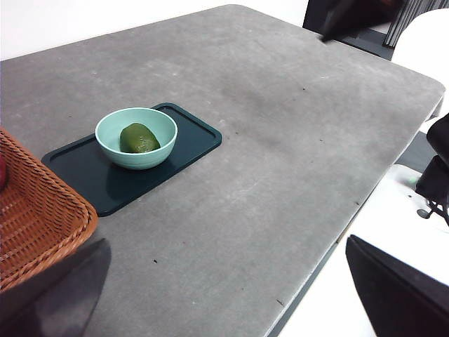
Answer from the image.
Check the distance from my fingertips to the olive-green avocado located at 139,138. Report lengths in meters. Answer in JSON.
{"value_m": 0.405}
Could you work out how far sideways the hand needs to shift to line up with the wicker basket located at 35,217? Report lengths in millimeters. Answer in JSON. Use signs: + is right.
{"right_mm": -252}
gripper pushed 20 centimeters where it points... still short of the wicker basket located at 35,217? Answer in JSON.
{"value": true}
